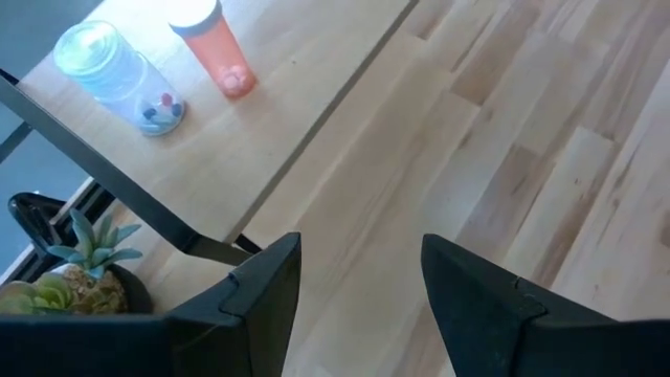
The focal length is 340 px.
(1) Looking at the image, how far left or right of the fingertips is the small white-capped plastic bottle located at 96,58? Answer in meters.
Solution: 0.123 meters left.
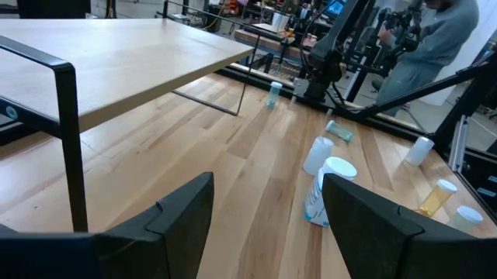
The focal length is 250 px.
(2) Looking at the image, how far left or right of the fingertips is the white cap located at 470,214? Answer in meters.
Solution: 0.284 meters right.
